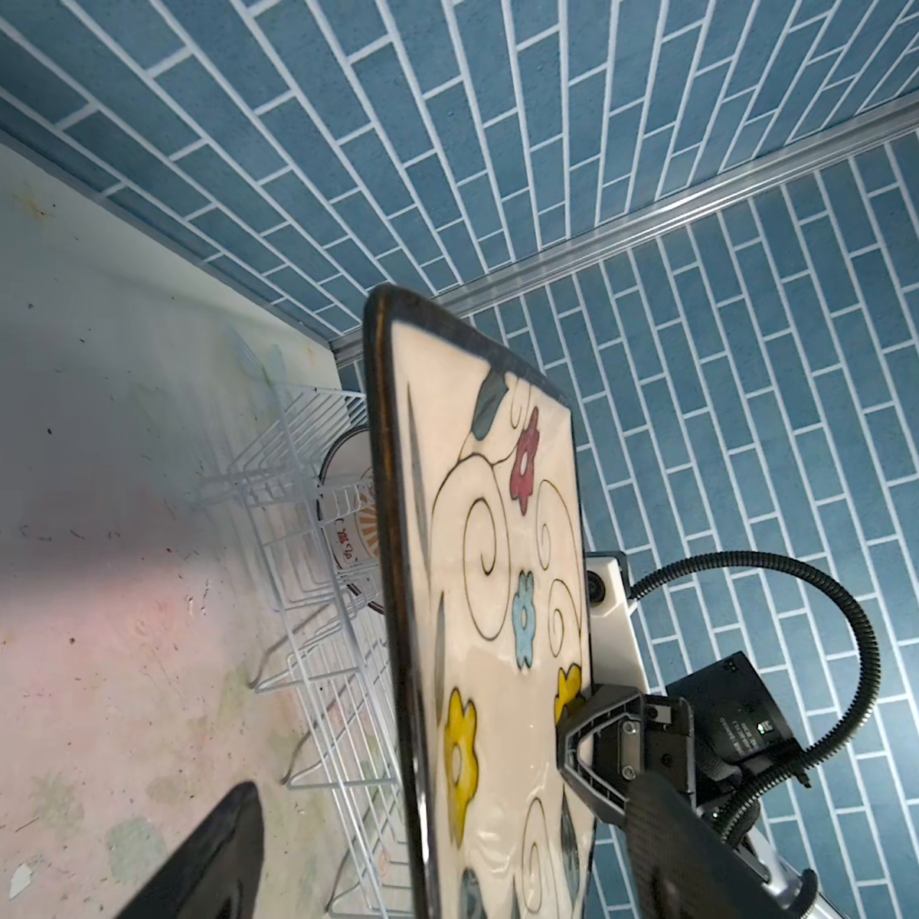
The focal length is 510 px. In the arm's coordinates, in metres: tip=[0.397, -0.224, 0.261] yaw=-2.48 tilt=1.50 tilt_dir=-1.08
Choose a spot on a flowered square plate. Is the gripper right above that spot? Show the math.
Flowered square plate: pixel (472, 419)
Going straight down, the gripper lands at: (424, 804)
Offset right in the picture ≈ -0.028 m (as if seen from straight overhead; perspective puts the point's pixel right of the landing spot)
Offset up in the picture ≈ 0.072 m
Picture right, in the arm's axes = (cos(yaw), sin(yaw)) = (cos(-2.48), sin(-2.48)) = (-0.789, -0.614)
Picture up, in the arm's axes = (-sin(yaw), cos(yaw)) = (0.614, -0.789)
Move = offset right × picture right + offset up × picture up = -0.028 × (-0.789, -0.614) + 0.072 × (0.614, -0.789) = (0.066, -0.040) m
Target = tip + move = (0.397, -0.224) + (0.066, -0.040) = (0.463, -0.264) m
Distance to move = √(0.066² + (-0.040)²) = 0.077 m
Lined up (within 0.02 m)? 0.077 ≥ 0.02, so no
